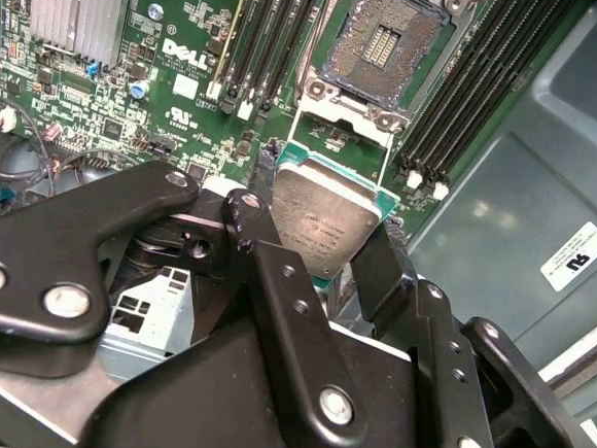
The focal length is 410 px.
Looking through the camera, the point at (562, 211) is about 0.19 m away.
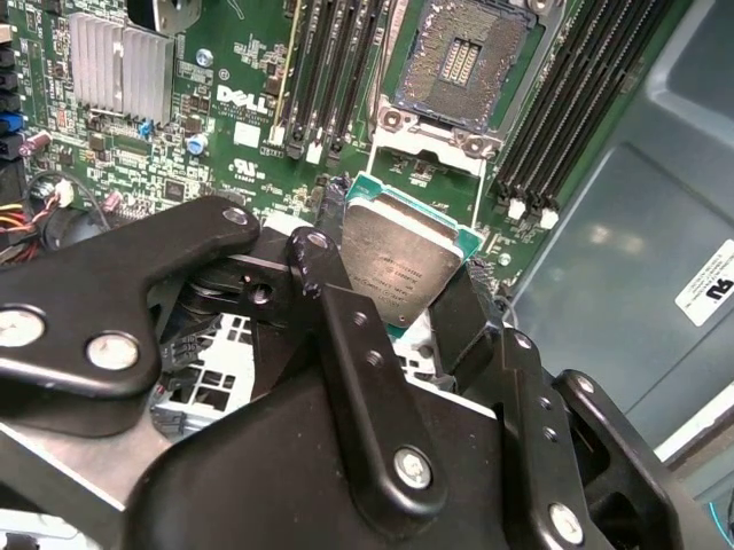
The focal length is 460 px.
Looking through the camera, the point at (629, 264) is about 0.21 m away.
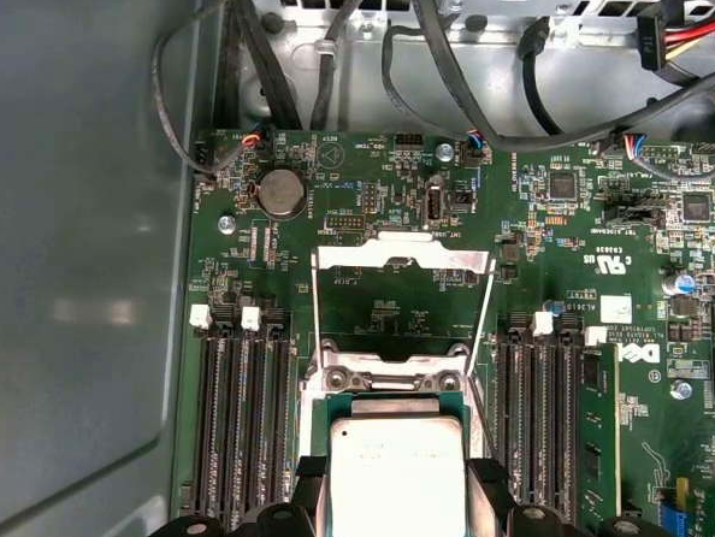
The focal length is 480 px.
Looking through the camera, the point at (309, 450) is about 0.19 m away.
